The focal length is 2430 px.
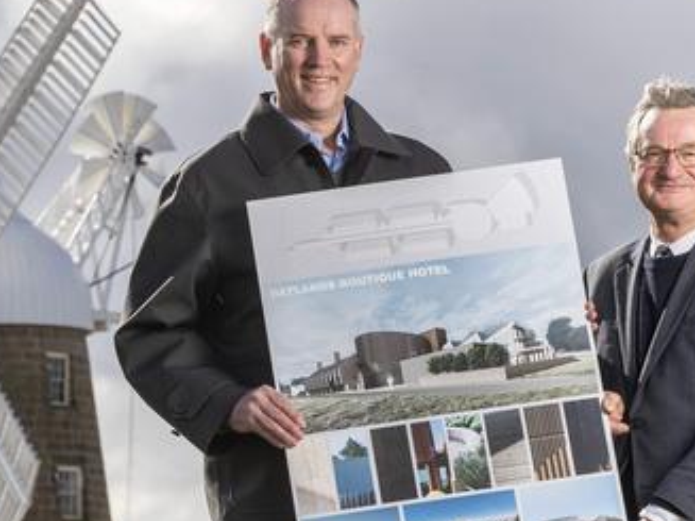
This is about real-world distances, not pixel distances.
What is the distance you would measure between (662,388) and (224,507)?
945mm

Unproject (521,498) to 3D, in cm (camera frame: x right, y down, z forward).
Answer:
(34, 46, 473)

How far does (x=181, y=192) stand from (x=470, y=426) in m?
0.78

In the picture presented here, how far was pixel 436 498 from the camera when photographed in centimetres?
471

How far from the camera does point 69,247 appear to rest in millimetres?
38917

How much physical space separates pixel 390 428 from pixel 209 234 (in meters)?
0.57

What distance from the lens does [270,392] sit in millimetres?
4647

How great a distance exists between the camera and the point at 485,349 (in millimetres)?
4760

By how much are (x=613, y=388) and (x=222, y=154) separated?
982mm

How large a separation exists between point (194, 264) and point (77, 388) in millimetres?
31025

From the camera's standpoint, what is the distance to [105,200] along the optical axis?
39001mm

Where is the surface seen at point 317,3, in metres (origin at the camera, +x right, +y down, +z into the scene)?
(-0.06, -0.52, 4.95)

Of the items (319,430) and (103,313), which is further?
(103,313)

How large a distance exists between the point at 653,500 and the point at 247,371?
85 centimetres

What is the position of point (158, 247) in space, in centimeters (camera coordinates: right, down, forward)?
(-39, -3, 500)

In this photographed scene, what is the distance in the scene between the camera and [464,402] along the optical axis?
4732mm

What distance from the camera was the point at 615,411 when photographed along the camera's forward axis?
4916mm

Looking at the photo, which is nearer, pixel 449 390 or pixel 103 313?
pixel 449 390

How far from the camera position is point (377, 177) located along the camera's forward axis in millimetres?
5002

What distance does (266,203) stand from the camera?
476 centimetres

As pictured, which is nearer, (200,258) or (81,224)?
(200,258)
